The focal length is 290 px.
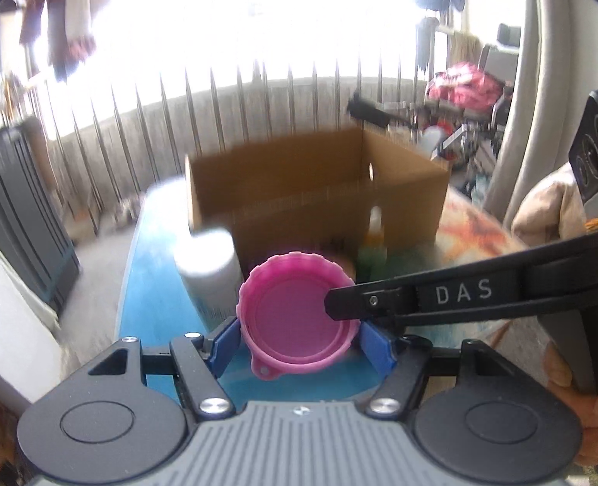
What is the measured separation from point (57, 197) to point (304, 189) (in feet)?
6.299

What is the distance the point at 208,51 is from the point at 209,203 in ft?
4.589

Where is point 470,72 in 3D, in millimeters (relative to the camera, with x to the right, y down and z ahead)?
(822, -830, 1025)

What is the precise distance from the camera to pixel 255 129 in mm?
1697

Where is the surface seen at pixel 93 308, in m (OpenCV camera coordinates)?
(-0.825, 0.255, 0.914)

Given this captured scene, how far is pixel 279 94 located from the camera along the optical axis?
1.601m

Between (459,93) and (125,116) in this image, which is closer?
(459,93)

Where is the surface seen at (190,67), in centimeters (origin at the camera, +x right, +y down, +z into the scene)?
(-62.3, -101.9, 135.3)

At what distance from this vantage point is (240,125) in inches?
65.24

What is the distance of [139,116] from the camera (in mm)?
1423

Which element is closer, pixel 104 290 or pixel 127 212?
pixel 104 290

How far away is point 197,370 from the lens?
7.3cm

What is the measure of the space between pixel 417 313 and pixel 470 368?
0.028m

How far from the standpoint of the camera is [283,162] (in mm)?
469

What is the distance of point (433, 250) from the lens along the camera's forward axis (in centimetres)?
38.0

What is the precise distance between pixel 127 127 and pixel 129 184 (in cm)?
38.4

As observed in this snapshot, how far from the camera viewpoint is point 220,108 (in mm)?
1559

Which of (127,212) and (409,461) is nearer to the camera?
(409,461)

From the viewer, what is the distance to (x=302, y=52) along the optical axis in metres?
1.464

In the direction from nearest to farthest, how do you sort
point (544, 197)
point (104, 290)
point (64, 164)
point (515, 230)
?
point (544, 197)
point (515, 230)
point (104, 290)
point (64, 164)

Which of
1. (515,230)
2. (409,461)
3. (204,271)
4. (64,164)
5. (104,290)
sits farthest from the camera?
(64,164)

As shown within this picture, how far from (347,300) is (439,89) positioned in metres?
1.527

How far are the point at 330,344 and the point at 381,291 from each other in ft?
0.165
